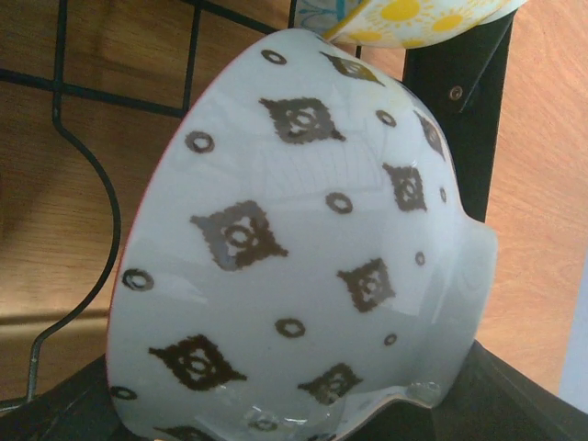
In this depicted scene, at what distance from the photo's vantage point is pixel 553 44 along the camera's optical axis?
0.985ft

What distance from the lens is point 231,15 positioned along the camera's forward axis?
0.125 m

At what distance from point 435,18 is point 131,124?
0.103 meters

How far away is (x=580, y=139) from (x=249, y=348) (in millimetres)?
424

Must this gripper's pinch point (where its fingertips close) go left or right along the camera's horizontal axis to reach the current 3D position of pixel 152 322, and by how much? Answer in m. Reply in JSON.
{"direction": "left", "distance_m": 0.024}

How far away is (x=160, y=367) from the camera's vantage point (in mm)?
63

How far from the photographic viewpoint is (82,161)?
0.121 metres

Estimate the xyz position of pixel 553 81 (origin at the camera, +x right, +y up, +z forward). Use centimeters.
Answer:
(22.6, 11.8, 30.7)

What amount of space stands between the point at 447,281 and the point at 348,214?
0.029m

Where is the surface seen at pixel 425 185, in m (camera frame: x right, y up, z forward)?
(0.028, 0.007, 0.074)

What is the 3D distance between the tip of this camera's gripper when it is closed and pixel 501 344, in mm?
290

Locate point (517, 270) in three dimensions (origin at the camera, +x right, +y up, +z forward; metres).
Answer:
(0.196, -0.046, 0.310)

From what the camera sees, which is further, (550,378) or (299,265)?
(550,378)

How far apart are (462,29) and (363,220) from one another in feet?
0.270

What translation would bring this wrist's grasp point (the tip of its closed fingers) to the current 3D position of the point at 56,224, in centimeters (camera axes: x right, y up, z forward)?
(-7.9, 3.2, 2.4)

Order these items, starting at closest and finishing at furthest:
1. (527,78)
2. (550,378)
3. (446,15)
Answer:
1. (446,15)
2. (527,78)
3. (550,378)

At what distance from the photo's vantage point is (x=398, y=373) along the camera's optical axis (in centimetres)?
7.5

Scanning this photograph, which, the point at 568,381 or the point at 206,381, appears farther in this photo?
the point at 568,381

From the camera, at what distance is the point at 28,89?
0.111 meters

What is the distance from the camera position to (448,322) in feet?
0.249

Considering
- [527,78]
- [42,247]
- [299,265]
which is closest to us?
[299,265]

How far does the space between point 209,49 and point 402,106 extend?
0.090m

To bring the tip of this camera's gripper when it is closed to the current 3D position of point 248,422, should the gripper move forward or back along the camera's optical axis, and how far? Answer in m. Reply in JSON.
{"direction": "back", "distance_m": 0.026}

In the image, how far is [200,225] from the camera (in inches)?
2.29

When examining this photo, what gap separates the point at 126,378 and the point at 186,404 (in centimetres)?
1.2

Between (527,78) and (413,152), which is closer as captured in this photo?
(413,152)

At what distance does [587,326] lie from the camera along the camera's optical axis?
41.4 cm
